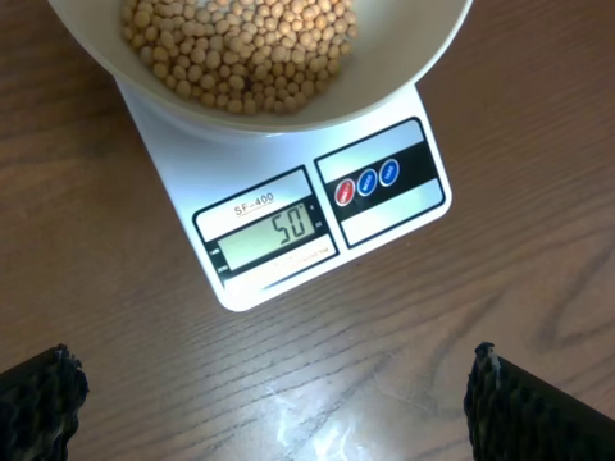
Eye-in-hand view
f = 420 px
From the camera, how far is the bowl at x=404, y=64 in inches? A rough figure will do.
7 inches
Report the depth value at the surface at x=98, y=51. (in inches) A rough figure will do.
5 inches
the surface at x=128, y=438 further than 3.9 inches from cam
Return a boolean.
true
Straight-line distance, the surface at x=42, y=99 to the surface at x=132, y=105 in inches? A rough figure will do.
2 inches
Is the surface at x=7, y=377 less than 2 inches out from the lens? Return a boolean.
false
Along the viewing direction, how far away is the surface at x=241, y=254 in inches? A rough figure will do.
9 inches
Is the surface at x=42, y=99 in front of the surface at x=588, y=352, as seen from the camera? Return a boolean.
true
